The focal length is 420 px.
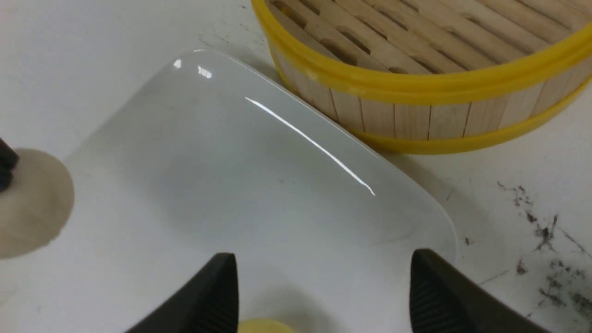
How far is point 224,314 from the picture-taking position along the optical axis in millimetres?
103

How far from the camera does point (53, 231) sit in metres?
0.201

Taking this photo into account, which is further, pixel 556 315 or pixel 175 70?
pixel 175 70

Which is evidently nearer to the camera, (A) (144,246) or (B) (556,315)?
(B) (556,315)

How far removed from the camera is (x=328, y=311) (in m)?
0.228

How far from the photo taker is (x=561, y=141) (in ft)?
0.817

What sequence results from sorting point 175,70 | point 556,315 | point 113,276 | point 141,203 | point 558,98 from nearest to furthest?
point 556,315
point 558,98
point 113,276
point 141,203
point 175,70

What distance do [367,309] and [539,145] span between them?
0.141m

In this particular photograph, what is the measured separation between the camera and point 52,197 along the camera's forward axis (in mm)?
197

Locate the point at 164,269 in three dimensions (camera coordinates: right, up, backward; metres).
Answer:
(-0.087, -0.059, -0.260)

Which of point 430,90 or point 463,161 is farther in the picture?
point 463,161

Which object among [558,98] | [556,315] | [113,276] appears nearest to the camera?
[556,315]

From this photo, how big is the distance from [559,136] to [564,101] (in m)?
0.021

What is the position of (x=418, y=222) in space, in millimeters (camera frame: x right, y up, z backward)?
(60, -25, -223)

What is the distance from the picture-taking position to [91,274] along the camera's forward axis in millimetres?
269

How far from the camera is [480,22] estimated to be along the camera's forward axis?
10.48 inches

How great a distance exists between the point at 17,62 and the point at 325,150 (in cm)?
31.7

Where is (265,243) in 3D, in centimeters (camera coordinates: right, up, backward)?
(-2.4, -4.2, -25.4)

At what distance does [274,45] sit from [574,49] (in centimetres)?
15.8

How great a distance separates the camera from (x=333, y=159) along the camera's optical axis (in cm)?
26.6

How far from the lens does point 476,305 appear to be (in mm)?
84

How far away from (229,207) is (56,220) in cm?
9.9
